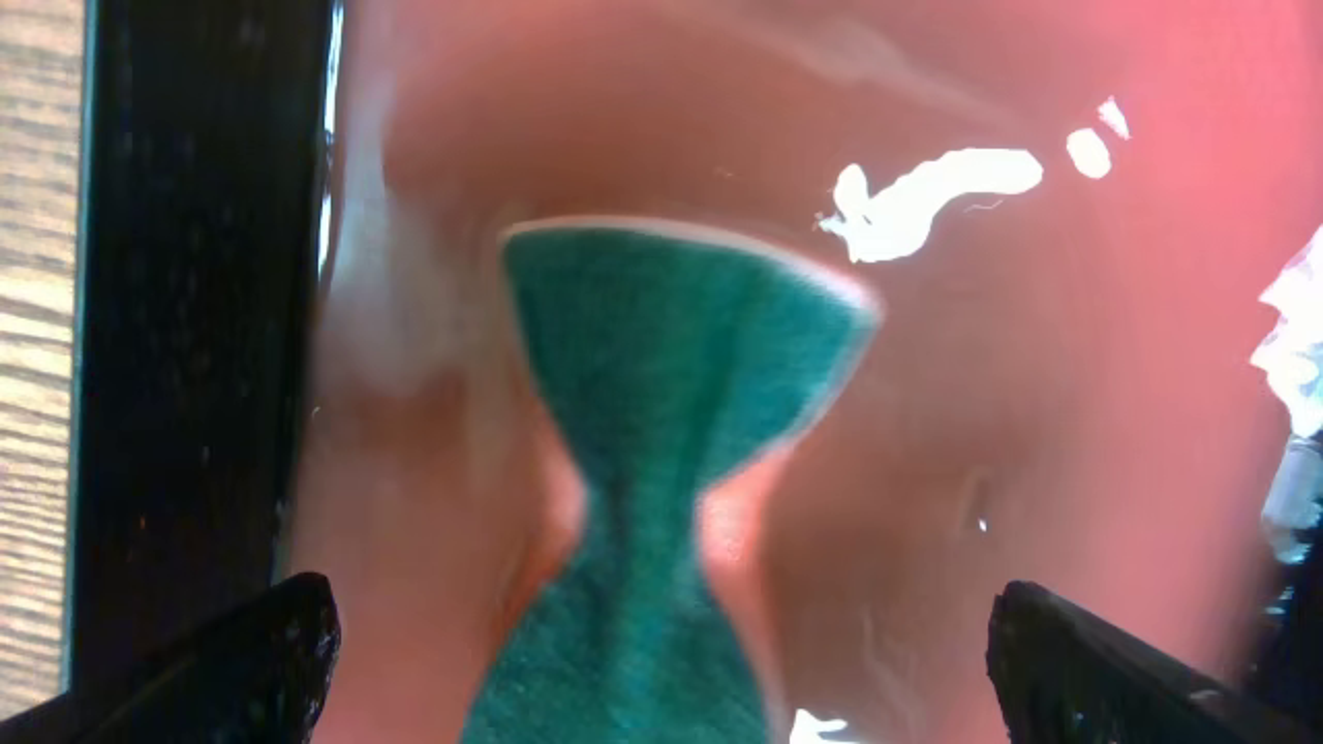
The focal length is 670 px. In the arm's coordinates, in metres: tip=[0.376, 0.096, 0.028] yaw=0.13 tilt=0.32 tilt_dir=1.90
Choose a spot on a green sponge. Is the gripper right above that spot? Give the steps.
Green sponge: pixel (695, 344)
Going straight down, the gripper lands at: (668, 545)
Error right in the picture ≈ 0.004 m
Error up in the picture ≈ 0.036 m
Picture right, in the arm's axes = (cos(yaw), sin(yaw)) = (cos(0.13), sin(0.13)) = (0.992, 0.130)
Picture up, in the arm's axes = (-sin(yaw), cos(yaw)) = (-0.130, 0.992)
Move = error right · picture right + error up · picture up = 0.004 · (0.992, 0.130) + 0.036 · (-0.130, 0.992) = (-0.001, 0.036) m
Goal = tip + move = (0.376, 0.096) + (-0.001, 0.036) = (0.375, 0.132) m
Length of the move = √((-0.001)² + 0.036²) = 0.036 m
Lined up (within 0.02 m)? 0.036 ≥ 0.02, so no
